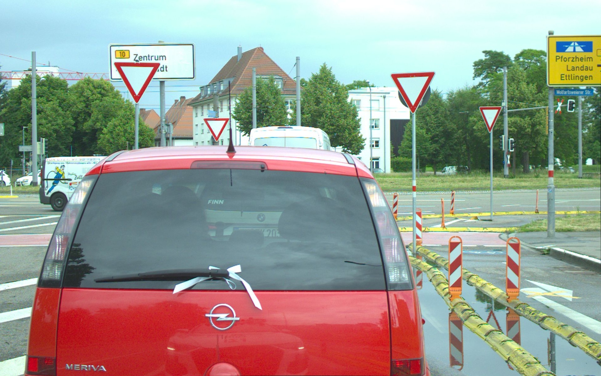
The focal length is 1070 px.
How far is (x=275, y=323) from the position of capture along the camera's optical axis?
3900 millimetres

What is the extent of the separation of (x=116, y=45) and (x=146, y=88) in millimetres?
4139

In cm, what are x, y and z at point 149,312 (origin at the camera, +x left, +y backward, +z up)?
(55, -393, -47)

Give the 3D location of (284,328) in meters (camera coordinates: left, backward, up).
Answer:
(0.05, -3.94, -0.53)

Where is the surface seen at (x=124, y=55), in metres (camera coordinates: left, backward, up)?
(3.73, -23.02, 2.74)

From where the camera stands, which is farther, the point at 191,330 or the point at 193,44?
the point at 193,44

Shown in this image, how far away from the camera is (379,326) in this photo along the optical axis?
3969mm

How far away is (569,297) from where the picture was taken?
524 inches

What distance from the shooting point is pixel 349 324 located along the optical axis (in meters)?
3.98

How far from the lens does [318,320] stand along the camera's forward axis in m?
3.93

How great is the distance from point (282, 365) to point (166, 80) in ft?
64.5

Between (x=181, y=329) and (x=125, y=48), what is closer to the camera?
(x=181, y=329)

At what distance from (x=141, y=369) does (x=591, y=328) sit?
7.45 m

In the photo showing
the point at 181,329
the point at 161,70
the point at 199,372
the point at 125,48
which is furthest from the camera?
the point at 125,48

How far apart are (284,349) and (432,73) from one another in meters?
15.6

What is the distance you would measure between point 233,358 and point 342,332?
0.41 m

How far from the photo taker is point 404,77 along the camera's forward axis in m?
19.2

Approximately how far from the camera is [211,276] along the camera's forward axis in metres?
3.95

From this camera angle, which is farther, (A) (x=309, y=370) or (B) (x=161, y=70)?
(B) (x=161, y=70)

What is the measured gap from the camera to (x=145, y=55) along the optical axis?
2307cm

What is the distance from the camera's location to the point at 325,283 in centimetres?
403

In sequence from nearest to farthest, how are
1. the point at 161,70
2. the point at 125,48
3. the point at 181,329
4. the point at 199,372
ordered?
1. the point at 181,329
2. the point at 199,372
3. the point at 161,70
4. the point at 125,48

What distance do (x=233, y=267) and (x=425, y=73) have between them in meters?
15.5
